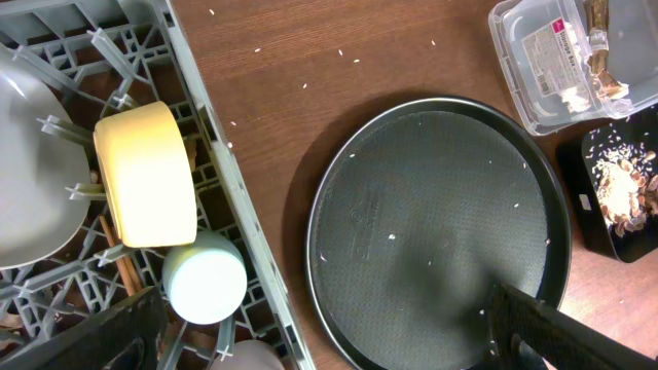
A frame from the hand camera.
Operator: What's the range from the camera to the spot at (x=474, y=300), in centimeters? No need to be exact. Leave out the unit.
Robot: 43
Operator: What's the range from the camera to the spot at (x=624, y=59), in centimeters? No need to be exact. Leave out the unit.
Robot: 51
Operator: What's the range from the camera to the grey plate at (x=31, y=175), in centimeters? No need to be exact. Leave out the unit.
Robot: 29
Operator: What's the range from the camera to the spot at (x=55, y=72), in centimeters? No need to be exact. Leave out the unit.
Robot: 28
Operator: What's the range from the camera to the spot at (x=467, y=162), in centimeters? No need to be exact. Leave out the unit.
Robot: 43
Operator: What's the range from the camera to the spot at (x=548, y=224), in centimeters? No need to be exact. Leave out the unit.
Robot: 46
